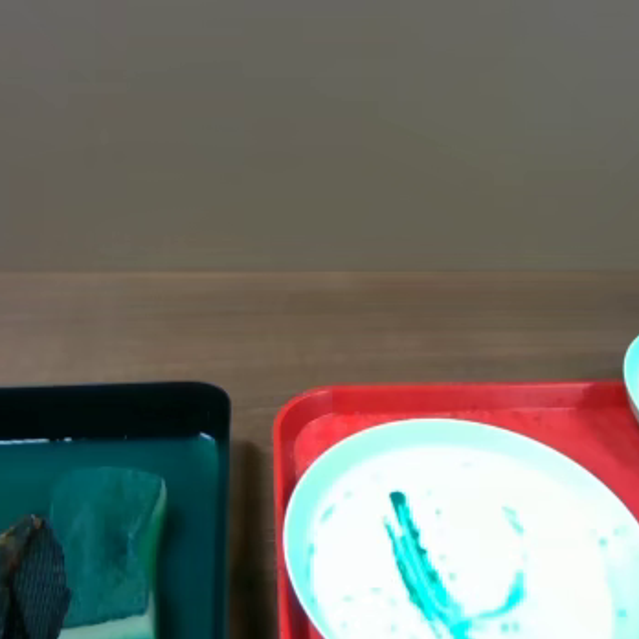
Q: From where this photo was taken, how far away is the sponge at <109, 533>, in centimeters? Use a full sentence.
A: Measured from the camera, the sponge at <109, 533> is 27.0cm away.
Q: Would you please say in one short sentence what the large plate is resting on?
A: The plate is resting on a red tray.
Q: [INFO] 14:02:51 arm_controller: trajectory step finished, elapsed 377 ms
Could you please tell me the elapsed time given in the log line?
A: 377 ms
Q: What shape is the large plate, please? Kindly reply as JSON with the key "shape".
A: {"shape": "round"}
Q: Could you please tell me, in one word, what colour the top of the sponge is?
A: Green
